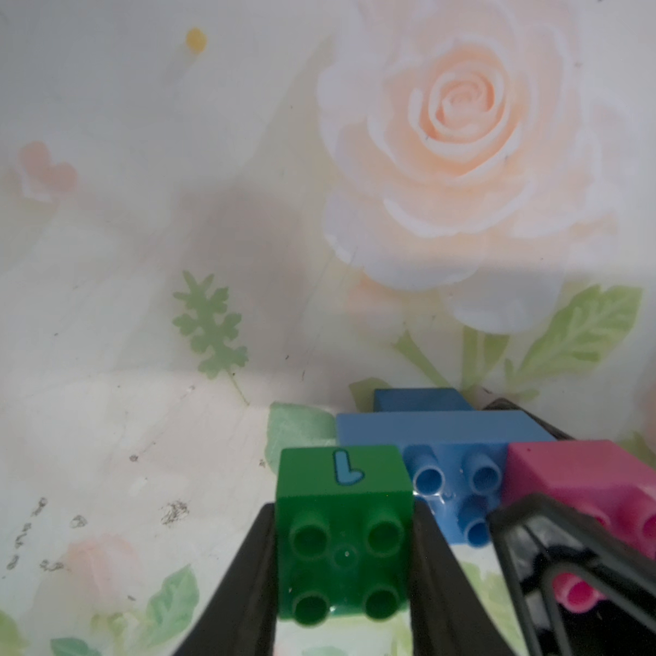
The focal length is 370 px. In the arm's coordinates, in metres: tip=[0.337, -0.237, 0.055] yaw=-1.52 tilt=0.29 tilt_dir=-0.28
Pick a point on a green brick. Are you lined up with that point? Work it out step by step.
Green brick: pixel (345, 545)
Where the gripper would land: (347, 525)
Gap right in the image: about -0.002 m
Gap up in the image: about 0.005 m, ignoring height (the point only appears below the landing spot because of the viewpoint)
Image right, in the arm's axes = (cos(yaw), sin(yaw)) = (cos(-1.52), sin(-1.52)) = (0.051, -0.999)
Image up, in the arm's axes = (-sin(yaw), cos(yaw)) = (0.999, 0.051)
Move = gap right * image right + gap up * image up = -0.002 * (0.051, -0.999) + 0.005 * (0.999, 0.051) = (0.005, 0.002) m
New position = tip + move = (0.337, -0.237) + (0.005, 0.002) = (0.342, -0.235) m
Length of the move = sqrt(0.005^2 + 0.002^2) = 0.005 m
Lined up (within 0.02 m)? 0.005 < 0.02, so yes
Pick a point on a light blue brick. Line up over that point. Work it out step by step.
Light blue brick: pixel (446, 433)
Where the gripper would land: (347, 525)
Gap right in the image: about 0.033 m
Gap up in the image: about 0.012 m
Image right, in the arm's axes = (cos(yaw), sin(yaw)) = (cos(-1.52), sin(-1.52)) = (0.051, -0.999)
Image up, in the arm's axes = (-sin(yaw), cos(yaw)) = (0.999, 0.051)
Move = gap right * image right + gap up * image up = 0.033 * (0.051, -0.999) + 0.012 * (0.999, 0.051) = (0.014, -0.032) m
New position = tip + move = (0.337, -0.237) + (0.014, -0.032) = (0.351, -0.269) m
Length of the move = sqrt(0.014^2 + (-0.032)^2) = 0.035 m
Lined up already (within 0.02 m)? 0.035 >= 0.02, so no
